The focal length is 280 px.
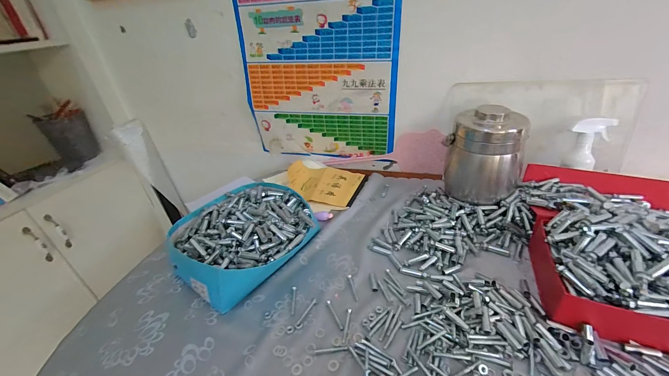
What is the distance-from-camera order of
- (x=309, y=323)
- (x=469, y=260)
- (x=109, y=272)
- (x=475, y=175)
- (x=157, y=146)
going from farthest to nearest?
(x=157, y=146), (x=109, y=272), (x=475, y=175), (x=469, y=260), (x=309, y=323)

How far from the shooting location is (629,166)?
689 millimetres

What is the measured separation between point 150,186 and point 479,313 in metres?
1.289

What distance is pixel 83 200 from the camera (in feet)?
3.413

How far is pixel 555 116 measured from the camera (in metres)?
0.716

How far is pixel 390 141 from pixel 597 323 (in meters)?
0.608

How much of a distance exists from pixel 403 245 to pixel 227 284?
355 millimetres

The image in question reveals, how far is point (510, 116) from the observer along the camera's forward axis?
60.6 centimetres

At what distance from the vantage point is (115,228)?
43.83 inches

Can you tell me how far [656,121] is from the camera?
0.643 meters

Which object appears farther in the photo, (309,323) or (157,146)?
(157,146)

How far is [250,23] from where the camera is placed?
0.805 m

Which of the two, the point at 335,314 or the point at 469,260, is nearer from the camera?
the point at 335,314

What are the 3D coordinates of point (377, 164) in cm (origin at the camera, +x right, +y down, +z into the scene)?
(14.0, -7.8, 92.9)

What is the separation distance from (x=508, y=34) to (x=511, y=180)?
0.338m

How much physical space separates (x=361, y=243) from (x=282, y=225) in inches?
7.31

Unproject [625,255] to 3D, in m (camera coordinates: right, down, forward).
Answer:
(0.425, 0.099, 0.414)

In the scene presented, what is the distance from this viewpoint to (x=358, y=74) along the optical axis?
78.2cm

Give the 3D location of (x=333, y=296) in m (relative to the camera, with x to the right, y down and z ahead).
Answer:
(-0.002, 0.201, 0.523)

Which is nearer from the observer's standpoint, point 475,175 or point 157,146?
point 475,175

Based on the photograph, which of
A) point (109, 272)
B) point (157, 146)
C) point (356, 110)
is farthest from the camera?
point (157, 146)

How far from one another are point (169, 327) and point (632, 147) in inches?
42.22

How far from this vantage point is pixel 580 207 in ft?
1.766
